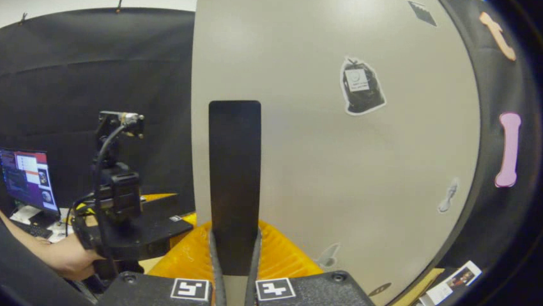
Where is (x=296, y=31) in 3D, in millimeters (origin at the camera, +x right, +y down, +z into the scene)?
(26, -114, 144)

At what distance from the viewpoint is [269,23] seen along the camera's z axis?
14.4 centimetres

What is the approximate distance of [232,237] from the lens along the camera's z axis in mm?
123

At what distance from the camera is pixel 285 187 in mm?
153

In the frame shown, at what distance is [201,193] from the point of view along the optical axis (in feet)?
0.49

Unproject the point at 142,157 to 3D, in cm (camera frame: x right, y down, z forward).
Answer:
(-41.7, 2.2, 57.4)

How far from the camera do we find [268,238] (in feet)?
0.39

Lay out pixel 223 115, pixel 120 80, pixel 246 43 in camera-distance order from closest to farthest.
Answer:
pixel 223 115 < pixel 246 43 < pixel 120 80

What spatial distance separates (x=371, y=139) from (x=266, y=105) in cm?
8.6

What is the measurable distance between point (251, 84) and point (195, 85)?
1.75 inches

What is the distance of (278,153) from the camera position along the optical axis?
0.498 ft

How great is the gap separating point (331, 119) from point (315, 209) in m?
0.08

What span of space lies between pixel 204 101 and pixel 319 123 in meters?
0.09

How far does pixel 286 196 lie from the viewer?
0.15 m

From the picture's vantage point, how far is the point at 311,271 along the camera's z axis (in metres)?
0.08

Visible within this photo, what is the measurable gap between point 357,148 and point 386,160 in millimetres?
27

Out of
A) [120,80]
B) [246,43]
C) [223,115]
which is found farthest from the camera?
[120,80]

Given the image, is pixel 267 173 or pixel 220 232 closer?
pixel 220 232

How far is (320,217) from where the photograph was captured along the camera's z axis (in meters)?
0.15

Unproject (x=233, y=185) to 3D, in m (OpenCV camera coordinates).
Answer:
(-0.022, 0.022, 0.121)

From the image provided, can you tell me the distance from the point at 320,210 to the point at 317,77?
0.376 ft

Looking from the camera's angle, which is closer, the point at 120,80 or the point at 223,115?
the point at 223,115
